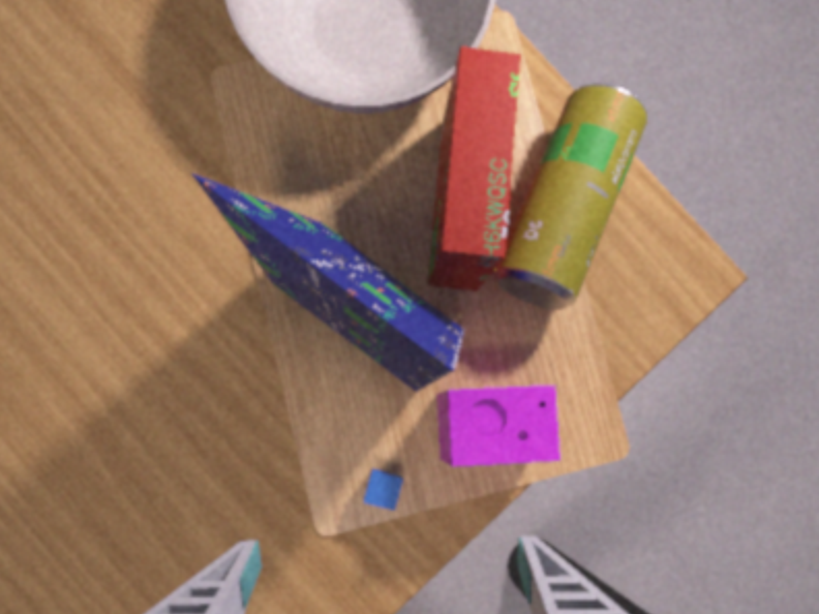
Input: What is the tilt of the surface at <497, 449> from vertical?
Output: Approximately 90°
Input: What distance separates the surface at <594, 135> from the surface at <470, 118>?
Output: Approximately 86 millimetres
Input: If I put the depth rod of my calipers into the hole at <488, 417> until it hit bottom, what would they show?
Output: Approximately 3 millimetres
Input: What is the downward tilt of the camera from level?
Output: Approximately 79°
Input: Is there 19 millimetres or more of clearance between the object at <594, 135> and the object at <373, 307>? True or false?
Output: True
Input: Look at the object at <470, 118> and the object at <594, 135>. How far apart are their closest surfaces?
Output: Approximately 6 millimetres
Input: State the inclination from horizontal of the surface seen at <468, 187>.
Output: Approximately 0°
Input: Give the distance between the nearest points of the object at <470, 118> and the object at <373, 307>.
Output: Approximately 8 millimetres
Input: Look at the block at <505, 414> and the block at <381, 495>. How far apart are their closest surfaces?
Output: Approximately 27 millimetres
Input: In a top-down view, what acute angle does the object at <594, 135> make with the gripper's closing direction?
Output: Approximately 66°
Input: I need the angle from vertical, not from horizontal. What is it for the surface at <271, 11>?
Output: Approximately 48°
